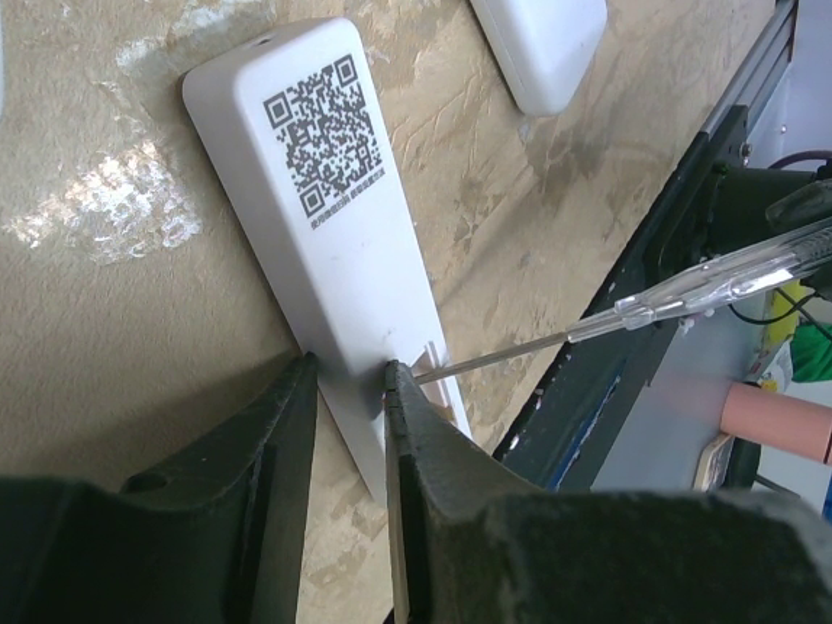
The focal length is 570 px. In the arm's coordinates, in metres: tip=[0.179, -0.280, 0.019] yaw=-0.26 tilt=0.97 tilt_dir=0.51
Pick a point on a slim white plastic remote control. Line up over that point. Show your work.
Slim white plastic remote control: at (286, 112)
Where the gripper would land: (349, 373)
Gap right in the picture ~ -0.026 m
Gap up in the picture ~ 0.064 m
Picture right, in the arm's axes = (cos(yaw), sin(yaw)) = (cos(-0.26), sin(-0.26)) = (0.966, -0.257)
Picture up, in the arm's axes = (-sin(yaw), cos(yaw)) = (0.257, 0.966)
Move = gap right * picture right + gap up * picture up = -0.026 * (0.966, -0.257) + 0.064 * (0.257, 0.966) = (-0.009, 0.069) m
Goal = tip + move = (0.179, -0.280) + (-0.009, 0.069) = (0.170, -0.211) m
Length of the move = sqrt((-0.009)**2 + 0.069**2) = 0.070 m
Lined up before the move (within 0.02 m)? 0.070 >= 0.02, so no
